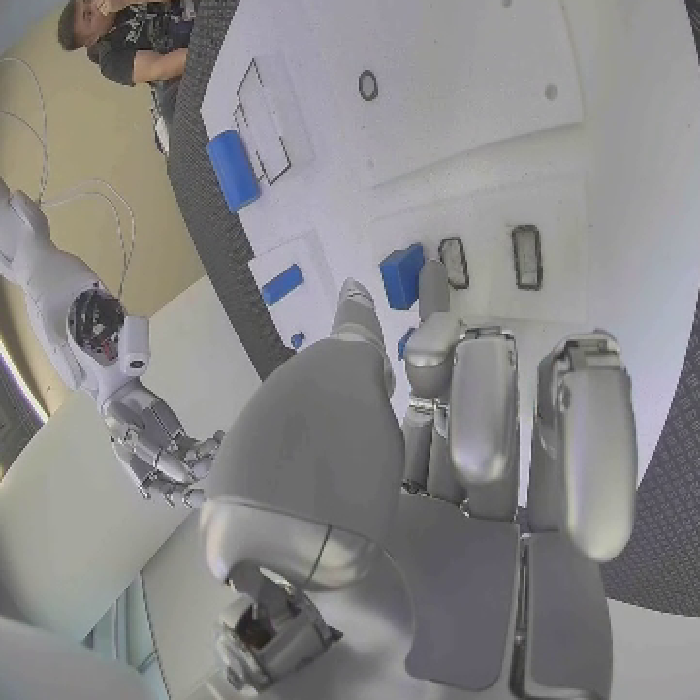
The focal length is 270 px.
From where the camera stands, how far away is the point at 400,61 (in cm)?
8.8

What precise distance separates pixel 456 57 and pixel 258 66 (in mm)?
130

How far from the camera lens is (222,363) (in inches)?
52.55

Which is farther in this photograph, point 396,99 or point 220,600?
point 220,600

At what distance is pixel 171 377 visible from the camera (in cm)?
116.0

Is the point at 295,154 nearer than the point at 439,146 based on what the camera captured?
No

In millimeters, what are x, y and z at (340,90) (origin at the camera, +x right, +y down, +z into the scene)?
(-8, -113, 118)

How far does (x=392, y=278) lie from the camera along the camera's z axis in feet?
0.423

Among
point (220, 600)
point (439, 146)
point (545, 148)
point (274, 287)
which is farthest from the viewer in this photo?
point (220, 600)

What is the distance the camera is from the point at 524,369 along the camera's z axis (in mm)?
129

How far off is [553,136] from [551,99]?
12mm

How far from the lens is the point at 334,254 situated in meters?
0.204

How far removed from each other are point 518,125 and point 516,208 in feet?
0.093

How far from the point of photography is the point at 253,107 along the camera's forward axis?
0.515ft

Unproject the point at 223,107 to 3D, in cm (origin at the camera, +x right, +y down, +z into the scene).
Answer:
(-13.5, -19.7, 21.2)

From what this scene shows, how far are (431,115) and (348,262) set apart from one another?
0.114 m

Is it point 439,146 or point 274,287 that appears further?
point 274,287

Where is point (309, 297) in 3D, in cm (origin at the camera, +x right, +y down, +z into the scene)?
(-3.8, -3.9, 24.5)

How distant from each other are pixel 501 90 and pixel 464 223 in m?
0.052

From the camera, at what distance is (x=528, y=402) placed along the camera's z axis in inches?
5.43

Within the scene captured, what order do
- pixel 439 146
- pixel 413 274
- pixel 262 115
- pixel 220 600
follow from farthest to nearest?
1. pixel 220 600
2. pixel 262 115
3. pixel 413 274
4. pixel 439 146

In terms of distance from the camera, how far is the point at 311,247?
0.685 feet

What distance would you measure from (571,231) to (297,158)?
0.162 meters
